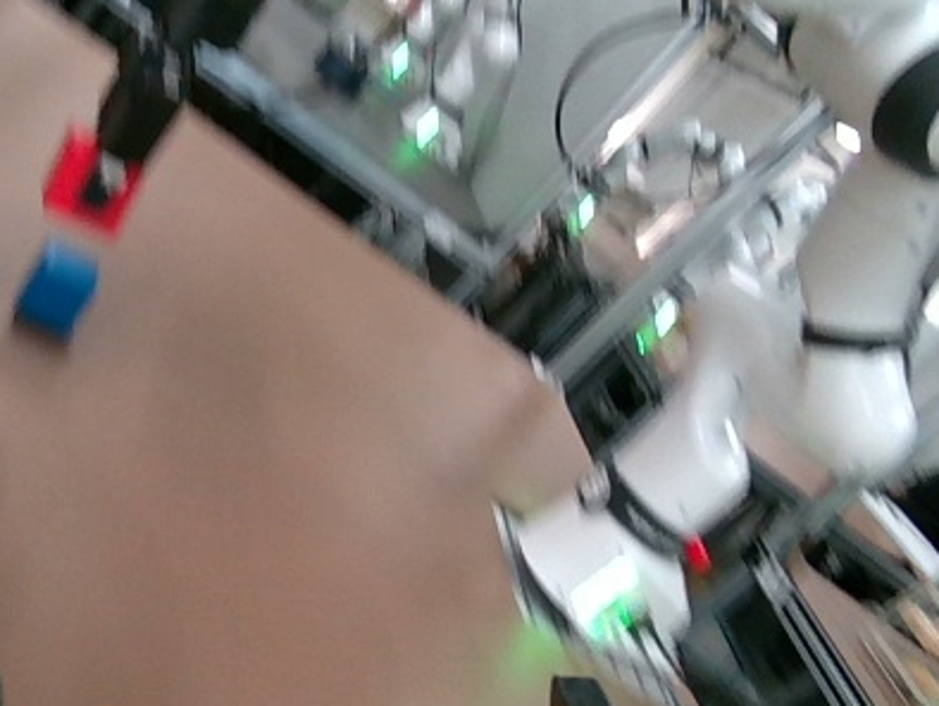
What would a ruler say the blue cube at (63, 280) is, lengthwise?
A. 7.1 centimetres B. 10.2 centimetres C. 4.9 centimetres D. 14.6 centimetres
A
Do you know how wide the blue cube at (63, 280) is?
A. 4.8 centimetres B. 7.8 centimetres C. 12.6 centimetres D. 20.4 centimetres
A
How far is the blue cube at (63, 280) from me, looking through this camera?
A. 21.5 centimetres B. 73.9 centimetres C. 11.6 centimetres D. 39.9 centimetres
B
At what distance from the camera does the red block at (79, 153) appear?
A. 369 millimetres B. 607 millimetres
B
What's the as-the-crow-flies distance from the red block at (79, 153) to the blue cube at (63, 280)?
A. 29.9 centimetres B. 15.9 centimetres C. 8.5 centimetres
B
